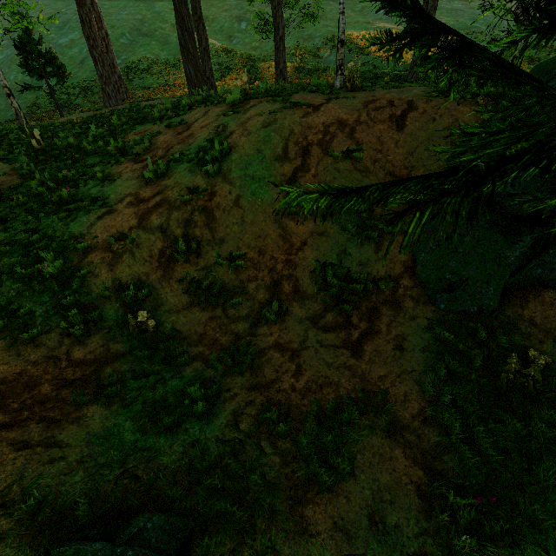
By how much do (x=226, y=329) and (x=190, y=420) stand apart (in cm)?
201

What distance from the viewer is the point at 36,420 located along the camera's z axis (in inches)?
158

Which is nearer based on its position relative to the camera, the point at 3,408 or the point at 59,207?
the point at 3,408

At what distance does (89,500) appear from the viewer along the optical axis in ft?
9.89

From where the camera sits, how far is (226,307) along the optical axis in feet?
19.8

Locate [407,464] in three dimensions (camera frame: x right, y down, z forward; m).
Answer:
(1.60, 2.31, 3.44)

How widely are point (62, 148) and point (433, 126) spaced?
13111mm

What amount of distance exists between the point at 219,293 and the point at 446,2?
52.3 metres

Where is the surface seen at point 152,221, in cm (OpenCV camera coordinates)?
(-292, -133, 648)

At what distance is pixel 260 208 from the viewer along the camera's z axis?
6.50 metres

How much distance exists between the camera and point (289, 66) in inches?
939

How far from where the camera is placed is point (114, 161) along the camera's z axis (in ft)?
28.4

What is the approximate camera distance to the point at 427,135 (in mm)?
6520

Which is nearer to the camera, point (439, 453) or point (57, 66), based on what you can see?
point (439, 453)

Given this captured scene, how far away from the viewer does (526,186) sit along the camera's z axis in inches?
193

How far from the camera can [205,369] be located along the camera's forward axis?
500 cm

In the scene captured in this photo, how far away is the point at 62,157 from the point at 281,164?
8.79 meters

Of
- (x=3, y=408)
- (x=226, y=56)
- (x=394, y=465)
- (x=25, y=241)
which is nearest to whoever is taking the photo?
(x=394, y=465)

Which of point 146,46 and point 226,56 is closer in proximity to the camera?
point 226,56

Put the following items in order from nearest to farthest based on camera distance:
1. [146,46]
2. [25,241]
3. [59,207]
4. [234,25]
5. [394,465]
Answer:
1. [394,465]
2. [25,241]
3. [59,207]
4. [146,46]
5. [234,25]

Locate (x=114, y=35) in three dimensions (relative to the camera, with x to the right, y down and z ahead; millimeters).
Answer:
(-19844, -29424, 33688)

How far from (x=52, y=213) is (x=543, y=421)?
1065cm

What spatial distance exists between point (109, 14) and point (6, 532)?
56085 mm
